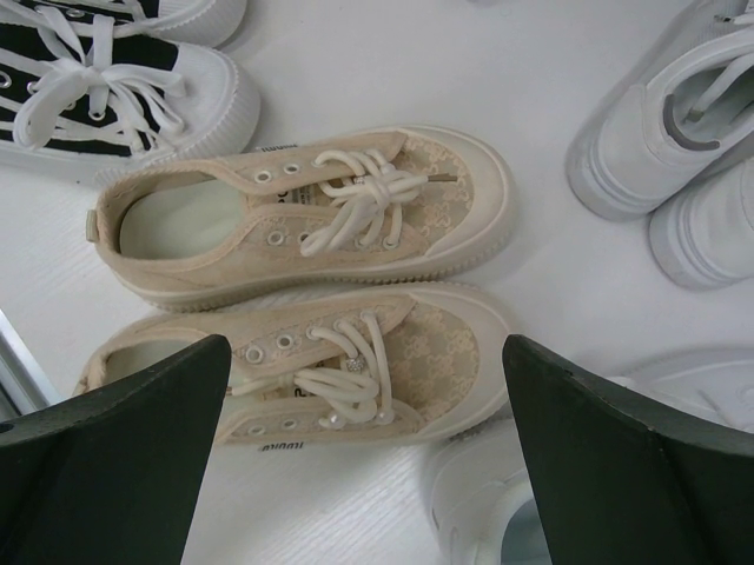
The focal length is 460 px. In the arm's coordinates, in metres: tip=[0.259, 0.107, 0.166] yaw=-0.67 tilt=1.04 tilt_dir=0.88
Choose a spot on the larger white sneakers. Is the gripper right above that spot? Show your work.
Larger white sneakers: pixel (672, 130)
Spot straight below the gripper: (359, 354)
Offset right in the picture ≈ 0.163 m
Offset up in the picture ≈ 0.119 m
Picture right, in the arm's axes = (cos(yaw), sin(yaw)) = (cos(-0.67), sin(-0.67)) = (0.784, -0.621)
Picture up, in the arm's axes = (-sin(yaw), cos(yaw)) = (0.621, 0.784)
Move = offset right · picture right + offset up · picture up = 0.163 · (0.784, -0.621) + 0.119 · (0.621, 0.784) = (0.202, -0.008) m
New position = tip + move = (0.259, 0.107) + (0.202, -0.008) = (0.461, 0.099) m
Length of the move = √(0.202² + (-0.008)²) = 0.202 m
Lined up (within 0.02 m)? 0.202 ≥ 0.02, so no
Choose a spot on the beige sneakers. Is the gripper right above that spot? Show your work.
Beige sneakers: pixel (306, 212)
Spot straight below the gripper: (359, 354)
Offset right in the picture ≈ -0.029 m
Offset up in the picture ≈ 0.070 m
Picture right, in the arm's axes = (cos(yaw), sin(yaw)) = (cos(-0.67), sin(-0.67)) = (0.784, -0.621)
Picture up, in the arm's axes = (-sin(yaw), cos(yaw)) = (0.621, 0.784)
Move = offset right · picture right + offset up · picture up = -0.029 · (0.784, -0.621) + 0.070 · (0.621, 0.784) = (0.021, 0.073) m
New position = tip + move = (0.259, 0.107) + (0.021, 0.073) = (0.280, 0.180) m
Length of the move = √(0.021² + 0.073²) = 0.076 m
Lined up (within 0.02 m)? 0.076 ≥ 0.02, so no
